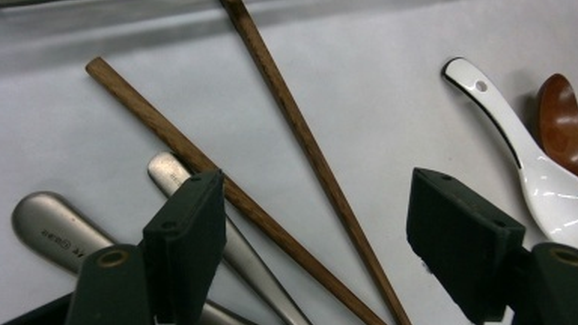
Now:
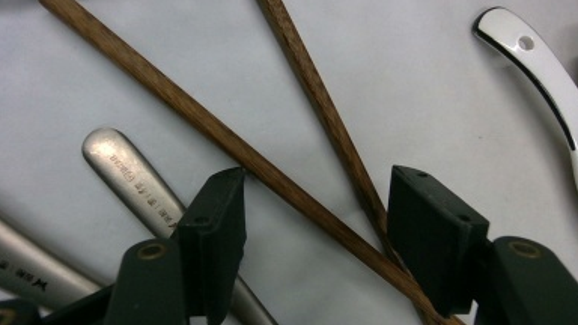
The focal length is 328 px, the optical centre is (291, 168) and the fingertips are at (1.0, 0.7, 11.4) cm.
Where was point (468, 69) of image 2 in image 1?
[439, 105]
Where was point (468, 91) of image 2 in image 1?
[439, 122]
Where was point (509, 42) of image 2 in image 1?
[469, 85]
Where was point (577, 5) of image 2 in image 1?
[518, 56]
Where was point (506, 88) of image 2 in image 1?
[468, 119]
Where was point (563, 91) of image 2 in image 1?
[510, 122]
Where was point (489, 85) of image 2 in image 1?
[455, 117]
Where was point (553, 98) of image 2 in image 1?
[503, 128]
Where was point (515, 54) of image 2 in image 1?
[473, 94]
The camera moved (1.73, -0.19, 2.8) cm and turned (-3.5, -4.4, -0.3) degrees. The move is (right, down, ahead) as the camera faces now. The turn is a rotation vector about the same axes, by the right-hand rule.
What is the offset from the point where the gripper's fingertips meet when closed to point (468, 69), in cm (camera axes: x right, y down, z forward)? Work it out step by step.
In image 1: (439, 105)
Lens distortion: small
Corrected for the turn = (439, 105) rotated by (3.5, 4.4, 0.3) degrees = (473, 82)
Shift in y = 82 − 69 = 13 px
Pixels from centre = 82 − 168 = -86 px
Depth = (focal length × move down − pixels from centre × move ahead) / shift = (328 × (-0.19) − (-86) × 2.8) / 13 = (-62.32 − (-240.8)) / 13 = 178.48 / 13 = 13.7 cm
Right of the camera = (x − centre x) × depth / focal length = (468 − 291) × 13.7 / 328 = 7.4 cm
Down from the camera = (y − centre y) × depth / focal length = (69 − 168) × 13.7 / 328 = -4.1 cm
From the fingertips = (right, down, depth) − fingertips = (7.4, -4.1, 13.7) − (1.0, 0.7, 11.4) = (6.4, -4.8, 2.3) cm
Would the fingertips close on that exact spot? no
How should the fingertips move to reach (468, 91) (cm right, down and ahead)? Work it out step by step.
In image 1: (439, 122)
Lens distortion: small
Corrected for the turn = (439, 122) rotated by (3.5, 4.4, 0.3) degrees = (473, 100)
Shift in y = 100 − 91 = 9 px, too small to triangulate
Estimated depth ≈ 13.6 cm
Right of the camera = (x − centre x) × depth / focal length = (468 − 291) × 13.6 / 328 = 7.3 cm
Down from the camera = (y − centre y) × depth / focal length = (91 − 168) × 13.6 / 328 = -3.2 cm
From the fingertips = (right, down, depth) − fingertips = (7.3, -3.2, 13.6) − (1.0, 0.7, 11.4) = (6.3, -3.9, 2.2) cm
Would the fingertips close on that exact spot? no
